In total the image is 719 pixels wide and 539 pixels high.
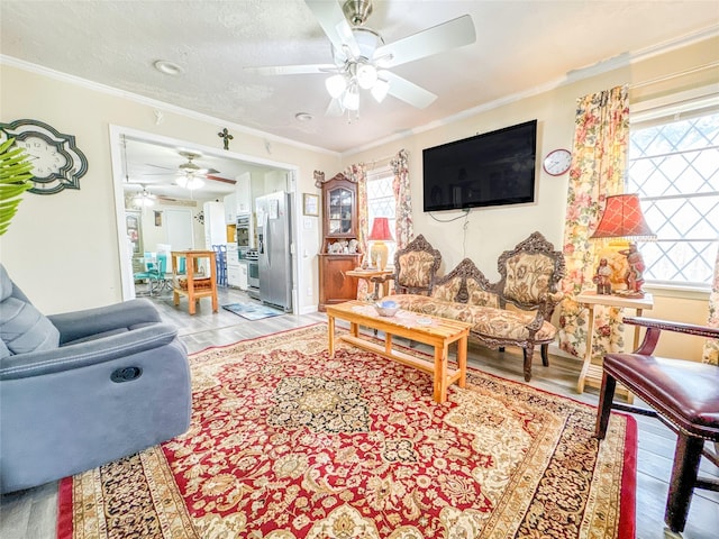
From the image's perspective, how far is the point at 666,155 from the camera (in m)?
2.24

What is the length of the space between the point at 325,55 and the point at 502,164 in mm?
2018

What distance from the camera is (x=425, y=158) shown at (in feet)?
11.6

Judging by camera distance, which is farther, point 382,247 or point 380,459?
point 382,247

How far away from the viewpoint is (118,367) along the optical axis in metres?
1.31

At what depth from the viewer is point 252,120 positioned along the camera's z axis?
11.0ft

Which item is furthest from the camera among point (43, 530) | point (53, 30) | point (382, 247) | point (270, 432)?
point (382, 247)

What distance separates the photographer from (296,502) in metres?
1.16

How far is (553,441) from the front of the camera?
150 cm

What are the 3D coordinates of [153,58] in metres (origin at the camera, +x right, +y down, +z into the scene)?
(-1.65, -1.69, 2.20)

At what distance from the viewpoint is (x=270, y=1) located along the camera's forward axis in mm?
1660

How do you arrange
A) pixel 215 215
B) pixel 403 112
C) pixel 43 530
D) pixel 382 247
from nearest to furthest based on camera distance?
pixel 43 530 → pixel 403 112 → pixel 382 247 → pixel 215 215

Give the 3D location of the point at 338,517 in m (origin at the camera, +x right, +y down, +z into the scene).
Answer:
(-0.08, 0.99, 1.10)

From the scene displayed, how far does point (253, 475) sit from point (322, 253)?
3.38 meters

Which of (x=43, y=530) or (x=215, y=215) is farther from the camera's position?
(x=215, y=215)

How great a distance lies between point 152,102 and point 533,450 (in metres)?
4.30

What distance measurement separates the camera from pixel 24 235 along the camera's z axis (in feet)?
7.48

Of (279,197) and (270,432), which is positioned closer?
(270,432)

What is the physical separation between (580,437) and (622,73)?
2.83 meters

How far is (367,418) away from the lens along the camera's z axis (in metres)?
1.72

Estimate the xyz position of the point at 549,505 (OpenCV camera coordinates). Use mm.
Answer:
(791, 982, 1142)

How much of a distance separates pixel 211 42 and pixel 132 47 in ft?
2.06

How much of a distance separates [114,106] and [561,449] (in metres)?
4.45
